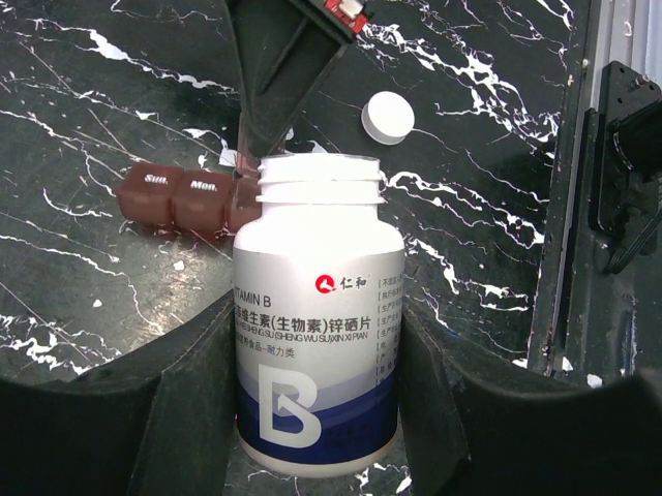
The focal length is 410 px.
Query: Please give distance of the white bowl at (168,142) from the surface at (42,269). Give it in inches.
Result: There isn't a white bowl in this view.
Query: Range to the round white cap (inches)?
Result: about 12.0 inches
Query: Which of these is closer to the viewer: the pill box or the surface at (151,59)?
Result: the pill box
